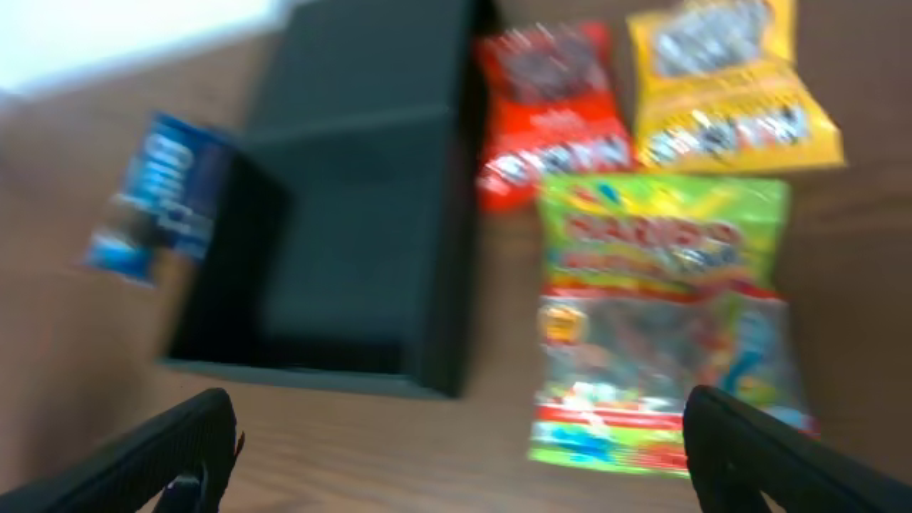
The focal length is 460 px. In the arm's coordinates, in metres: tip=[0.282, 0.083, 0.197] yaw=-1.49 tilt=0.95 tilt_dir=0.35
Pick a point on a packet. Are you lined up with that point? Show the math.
Packet: pixel (556, 130)
Where the gripper would land if lowered vertically: (576, 465)
Error right in the image ≈ 0.014 m (measured parallel to the ground, though from here the point appears left of the landing spot)
Error up in the image ≈ 0.221 m
Image right, in the arm's axes = (cos(yaw), sin(yaw)) = (cos(-1.49), sin(-1.49)) = (0.081, -0.997)
Image up, in the arm's axes = (-sin(yaw), cos(yaw)) = (0.997, 0.081)
Move = error right · image right + error up · image up = 0.014 · (0.081, -0.997) + 0.221 · (0.997, 0.081) = (0.221, 0.004) m
Target = tip + move = (0.282, 0.083) + (0.221, 0.004) = (0.503, 0.087) m
Length of the move = √(0.221² + 0.004²) = 0.221 m
Lined up (within 0.02 m)? 0.221 ≥ 0.02, so no
